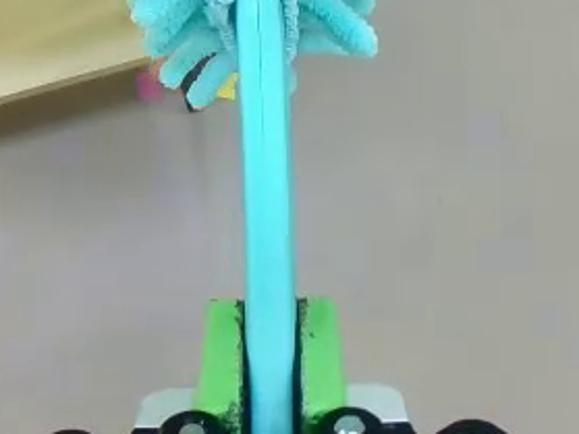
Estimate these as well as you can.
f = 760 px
What's the distance between the spot at <322, 279> and the spot at <272, 71> (centimetres)? Reply in plain English. The estimated distance from the spot at <272, 71> to the spot at <322, 279> is 45.1 cm.
does the spot at <389, 187> sit closer to the lens than the spot at <272, 71> does no
What's the distance from my viewpoint to the spot at <322, 279> (centimetres)? Reply in plain English. Relative to the camera, the spot at <322, 279> sits at a depth of 58.8 cm.
How distant is the spot at <326, 194> from the spot at <389, 187> (centimetres)? Reply in plain English. The Euclidean distance from the spot at <389, 187> to the spot at <326, 194> measures 5.1 cm.
Looking at this photo, what's the depth of the spot at <160, 192> (centimetres)? Reply in plain English. The camera is separated from the spot at <160, 192> by 58.5 cm.
I'd like to know the distance between the spot at <84, 339> and the spot at <565, 117>. [centimetres] Reply in plain English. The actual distance between the spot at <84, 339> and the spot at <565, 117> is close to 44.0 cm.
i need the depth for the spot at <565, 117>
[centimetres] Reply in plain English. The camera's distance to the spot at <565, 117> comes out to 62.7 cm.
